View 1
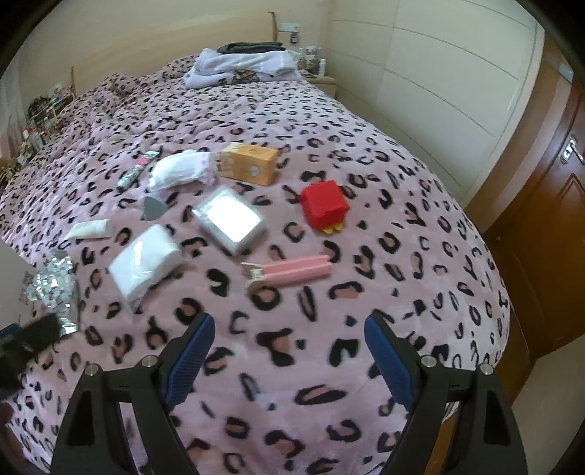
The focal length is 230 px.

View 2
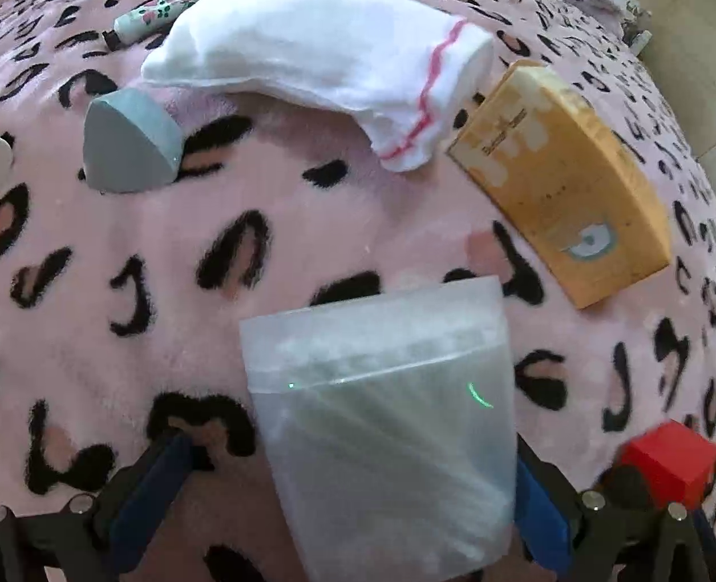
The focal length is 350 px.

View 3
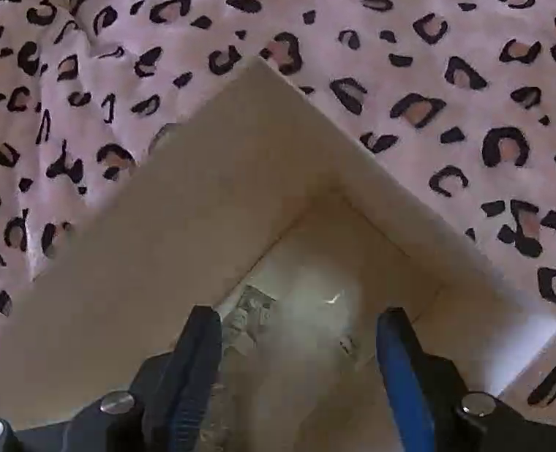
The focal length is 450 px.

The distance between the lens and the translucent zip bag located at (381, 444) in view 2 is 65 mm.
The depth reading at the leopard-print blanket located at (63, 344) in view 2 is 83 mm.
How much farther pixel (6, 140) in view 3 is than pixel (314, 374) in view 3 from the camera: 109 mm.
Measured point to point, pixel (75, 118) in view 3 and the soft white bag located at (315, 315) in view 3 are 259 mm apart.
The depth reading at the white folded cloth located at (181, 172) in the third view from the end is 294 mm.
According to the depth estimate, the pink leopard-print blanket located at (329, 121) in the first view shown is 493 mm from the camera.
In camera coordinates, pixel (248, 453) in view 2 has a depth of 91 mm.
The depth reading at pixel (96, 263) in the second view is 93 mm.
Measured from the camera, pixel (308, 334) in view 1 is 233 mm away.
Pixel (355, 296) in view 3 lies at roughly 269 mm from the camera.
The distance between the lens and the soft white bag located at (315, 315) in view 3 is 270 mm.
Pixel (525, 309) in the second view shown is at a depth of 111 mm.
